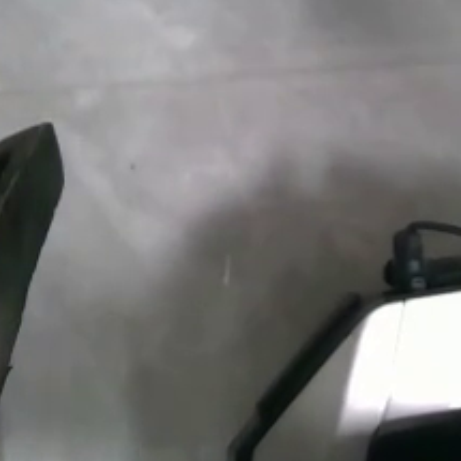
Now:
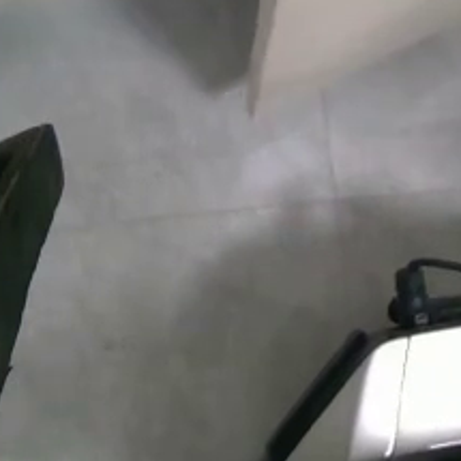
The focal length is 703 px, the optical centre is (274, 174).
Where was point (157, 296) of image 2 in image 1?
[306, 151]
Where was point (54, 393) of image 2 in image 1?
[207, 242]
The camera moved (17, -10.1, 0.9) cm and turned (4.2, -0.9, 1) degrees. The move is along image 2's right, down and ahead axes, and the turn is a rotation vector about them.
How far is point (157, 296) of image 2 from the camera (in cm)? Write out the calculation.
Match in image 1: (306, 151)
Lens distortion: small
With the camera's turn undone = (306, 151) rotated by (-4.2, 0.9, -1) degrees = (317, 202)
Shift in x = 317 - 157 = 160 px
Pixels from centre = 317 - 274 = 43 px
Depth = (focal length × move right - pixels from centre × move ahead) / shift = (703 × 17 - 43 × 0.9) / 160 = (11951 - 38.7) / 160 = 11912.3 / 160 = 74.5 cm
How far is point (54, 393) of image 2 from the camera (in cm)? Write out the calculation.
Match in image 1: (207, 242)
Lens distortion: small
With the camera's turn undone = (207, 242) rotated by (-4.2, 0.9, -1) degrees = (219, 295)
Shift in x = 219 - 54 = 165 px
Pixels from centre = 219 - 274 = -55 px
Depth = (focal length × move right - pixels from centre × move ahead) / shift = (703 × 17 - (-55) × 0.9) / 165 = (11951 - (-49.5)) / 165 = 12000.5 / 165 = 72.7 cm
